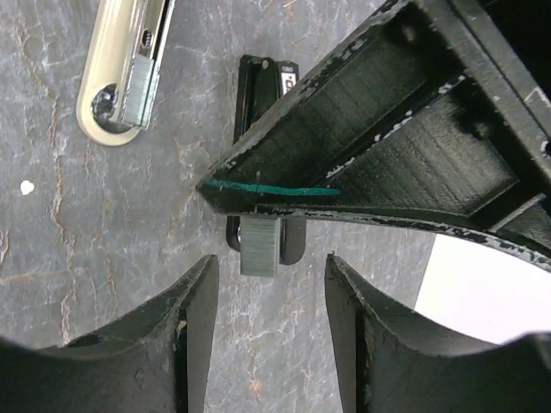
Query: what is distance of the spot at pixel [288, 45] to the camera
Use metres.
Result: Around 0.308 metres.
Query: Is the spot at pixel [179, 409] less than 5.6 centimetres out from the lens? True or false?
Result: False.
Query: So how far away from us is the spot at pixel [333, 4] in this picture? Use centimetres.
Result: Around 32.9 centimetres.
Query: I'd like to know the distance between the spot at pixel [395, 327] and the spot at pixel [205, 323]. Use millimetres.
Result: Around 63 millimetres.
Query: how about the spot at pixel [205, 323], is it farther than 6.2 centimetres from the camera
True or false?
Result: True.
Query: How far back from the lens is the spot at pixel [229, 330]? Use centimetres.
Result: Around 35.0 centimetres.
